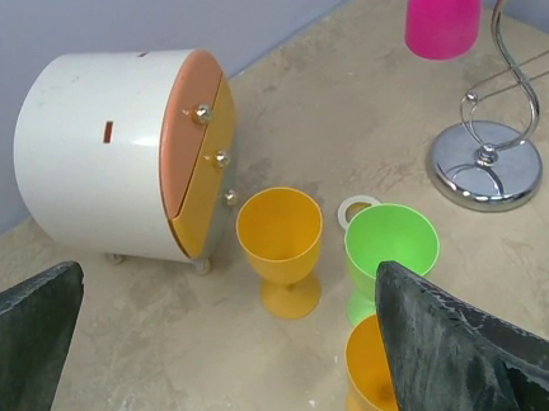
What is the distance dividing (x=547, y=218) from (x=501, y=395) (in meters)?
0.642

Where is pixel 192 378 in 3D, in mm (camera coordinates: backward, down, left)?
(-571, 200, 95)

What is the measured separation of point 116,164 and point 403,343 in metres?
0.396

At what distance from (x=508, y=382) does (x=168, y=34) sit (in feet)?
2.441

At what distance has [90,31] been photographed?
64.6cm

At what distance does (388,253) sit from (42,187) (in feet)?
1.191

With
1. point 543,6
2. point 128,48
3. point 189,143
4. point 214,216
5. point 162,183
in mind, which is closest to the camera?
point 162,183

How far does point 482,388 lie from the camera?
84mm

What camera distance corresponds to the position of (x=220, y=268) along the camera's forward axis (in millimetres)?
648

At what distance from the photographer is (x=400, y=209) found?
47.8cm

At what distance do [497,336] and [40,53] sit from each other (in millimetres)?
662

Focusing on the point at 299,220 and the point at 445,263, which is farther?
the point at 445,263

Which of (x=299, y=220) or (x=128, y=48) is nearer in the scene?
(x=299, y=220)

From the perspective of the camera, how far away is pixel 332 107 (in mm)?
788

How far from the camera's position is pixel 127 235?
1.690ft

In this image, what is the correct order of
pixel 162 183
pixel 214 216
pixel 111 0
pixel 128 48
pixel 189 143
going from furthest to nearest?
pixel 128 48, pixel 111 0, pixel 214 216, pixel 189 143, pixel 162 183

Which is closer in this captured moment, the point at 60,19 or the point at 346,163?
the point at 60,19

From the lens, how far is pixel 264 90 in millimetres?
826

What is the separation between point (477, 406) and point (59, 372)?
0.338ft

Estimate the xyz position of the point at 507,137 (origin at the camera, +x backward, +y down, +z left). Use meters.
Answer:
(-0.688, -0.094, -0.321)

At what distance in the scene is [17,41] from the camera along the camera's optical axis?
0.585m

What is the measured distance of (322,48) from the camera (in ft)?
2.852

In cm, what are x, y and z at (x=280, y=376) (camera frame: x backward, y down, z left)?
(-56.4, 19.3, -0.6)
